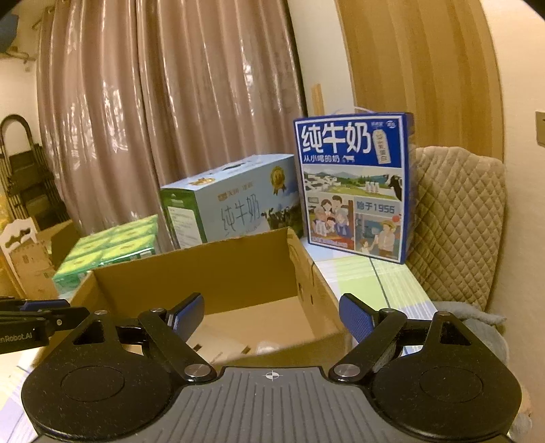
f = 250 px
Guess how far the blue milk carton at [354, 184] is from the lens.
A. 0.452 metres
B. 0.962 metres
A.
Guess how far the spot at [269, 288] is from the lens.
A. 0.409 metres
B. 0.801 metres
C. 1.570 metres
A.
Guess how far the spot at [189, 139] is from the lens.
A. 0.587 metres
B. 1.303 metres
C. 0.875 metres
B.
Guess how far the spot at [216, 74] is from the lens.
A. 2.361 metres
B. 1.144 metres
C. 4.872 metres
B.
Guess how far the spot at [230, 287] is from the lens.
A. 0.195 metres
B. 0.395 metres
B.
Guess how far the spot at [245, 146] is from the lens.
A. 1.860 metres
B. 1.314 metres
B.
